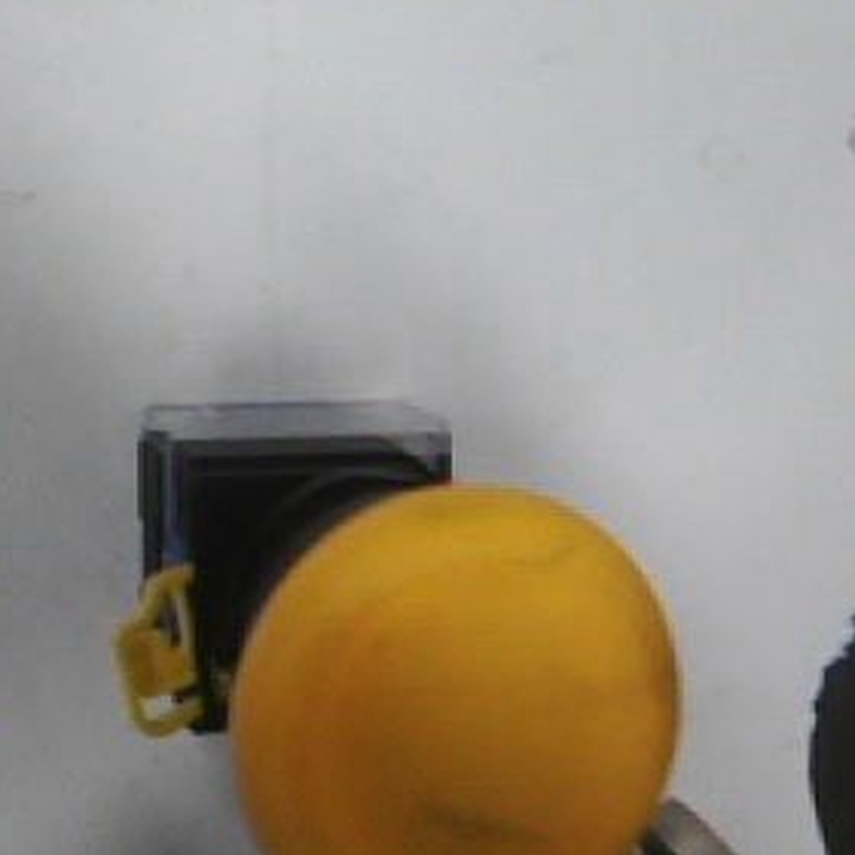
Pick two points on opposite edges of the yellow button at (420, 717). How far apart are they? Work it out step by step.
Actual size ≈ 3.7 cm
Edges: (233, 717), (676, 717)
Size in pixels = 676 - 233 = 443 px
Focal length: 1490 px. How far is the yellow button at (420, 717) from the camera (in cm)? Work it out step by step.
Depth = focal length * actual size / size in pixels = 1490 * 3.7 / 443 = 12.4 cm
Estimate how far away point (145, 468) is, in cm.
17.3
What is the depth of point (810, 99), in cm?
20.7
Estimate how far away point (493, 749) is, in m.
0.120
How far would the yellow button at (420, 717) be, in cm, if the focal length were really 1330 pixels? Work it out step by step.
Depth = focal length * actual size / size in pixels = 1330 * 3.7 / 443 = 11.1 cm
